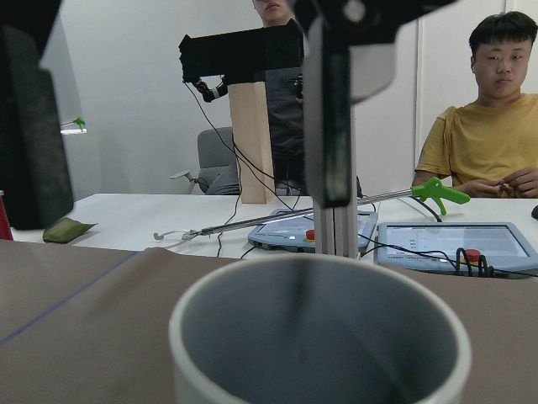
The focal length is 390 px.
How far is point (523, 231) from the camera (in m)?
0.92
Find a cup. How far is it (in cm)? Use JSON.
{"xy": [299, 328], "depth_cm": 15.3}
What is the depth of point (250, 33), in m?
1.15
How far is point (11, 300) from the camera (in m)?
0.62
